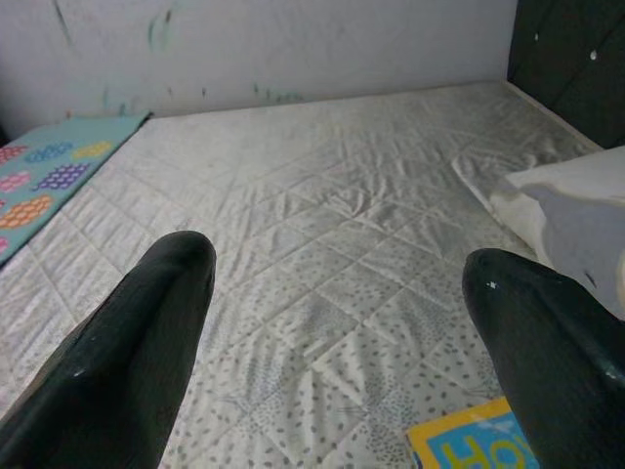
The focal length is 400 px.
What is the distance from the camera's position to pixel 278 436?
44.6 cm

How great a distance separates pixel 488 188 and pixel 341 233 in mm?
330

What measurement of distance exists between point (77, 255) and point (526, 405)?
87.3 centimetres

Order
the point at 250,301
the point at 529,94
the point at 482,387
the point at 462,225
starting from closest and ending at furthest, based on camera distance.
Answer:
the point at 482,387 → the point at 250,301 → the point at 462,225 → the point at 529,94

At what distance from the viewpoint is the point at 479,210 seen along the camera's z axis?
2.492 ft

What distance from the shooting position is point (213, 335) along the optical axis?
573 mm

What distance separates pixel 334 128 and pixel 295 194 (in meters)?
0.370

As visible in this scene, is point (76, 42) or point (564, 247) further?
point (76, 42)

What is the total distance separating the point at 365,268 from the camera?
0.660 m

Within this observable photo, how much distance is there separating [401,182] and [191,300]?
0.824m

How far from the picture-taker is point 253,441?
44.4cm

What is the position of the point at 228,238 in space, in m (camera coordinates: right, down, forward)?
(-0.169, 0.007, 0.764)

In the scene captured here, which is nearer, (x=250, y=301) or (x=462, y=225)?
(x=250, y=301)

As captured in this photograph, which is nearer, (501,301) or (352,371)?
(501,301)

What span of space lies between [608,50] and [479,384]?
0.808m

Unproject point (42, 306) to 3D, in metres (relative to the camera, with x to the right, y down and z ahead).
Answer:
(-0.464, 0.120, 0.674)

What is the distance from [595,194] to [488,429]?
13.15 inches

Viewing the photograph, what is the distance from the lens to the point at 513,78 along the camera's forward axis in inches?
49.83

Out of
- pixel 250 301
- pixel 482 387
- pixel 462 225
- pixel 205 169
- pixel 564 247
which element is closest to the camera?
pixel 482 387

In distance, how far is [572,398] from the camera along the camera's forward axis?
6.4cm

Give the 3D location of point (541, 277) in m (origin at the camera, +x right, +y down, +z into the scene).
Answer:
(0.043, 0.008, 0.077)

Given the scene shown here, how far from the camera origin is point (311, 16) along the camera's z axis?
1256mm

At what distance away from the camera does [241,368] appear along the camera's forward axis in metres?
0.523
